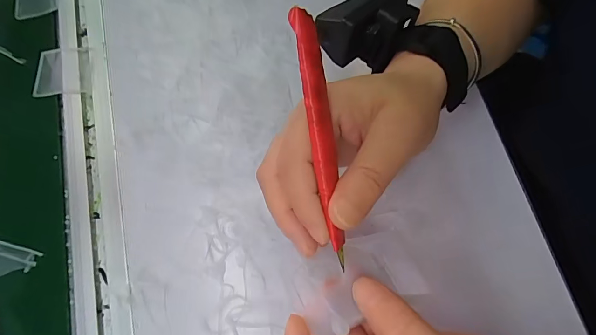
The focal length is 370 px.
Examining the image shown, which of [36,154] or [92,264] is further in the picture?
[36,154]

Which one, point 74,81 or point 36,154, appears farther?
point 36,154

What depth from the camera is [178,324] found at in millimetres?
254

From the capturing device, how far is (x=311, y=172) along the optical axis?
0.550 ft

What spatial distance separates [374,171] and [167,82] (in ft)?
0.716

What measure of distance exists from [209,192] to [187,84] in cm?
9.7

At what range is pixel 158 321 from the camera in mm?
255

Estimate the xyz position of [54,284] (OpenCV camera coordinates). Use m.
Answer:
(-0.180, 0.087, 0.273)

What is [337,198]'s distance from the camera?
16.1cm

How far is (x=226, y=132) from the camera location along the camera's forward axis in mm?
292

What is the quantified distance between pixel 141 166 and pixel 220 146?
63 millimetres

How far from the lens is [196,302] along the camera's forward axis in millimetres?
259

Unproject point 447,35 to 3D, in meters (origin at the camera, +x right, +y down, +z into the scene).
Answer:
(0.091, -0.080, 0.226)

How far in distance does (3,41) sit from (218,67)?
8.20 inches

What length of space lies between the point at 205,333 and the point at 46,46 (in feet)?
0.945

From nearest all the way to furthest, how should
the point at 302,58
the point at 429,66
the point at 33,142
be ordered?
the point at 302,58, the point at 429,66, the point at 33,142

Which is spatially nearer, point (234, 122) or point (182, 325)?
point (182, 325)

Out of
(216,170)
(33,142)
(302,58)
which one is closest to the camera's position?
(302,58)

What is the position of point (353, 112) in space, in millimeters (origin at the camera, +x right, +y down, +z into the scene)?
(27, -27, 181)

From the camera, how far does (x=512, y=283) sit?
0.262 meters

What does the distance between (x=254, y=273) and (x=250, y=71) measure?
0.163m

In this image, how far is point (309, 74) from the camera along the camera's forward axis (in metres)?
0.156

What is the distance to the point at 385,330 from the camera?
6.51 inches
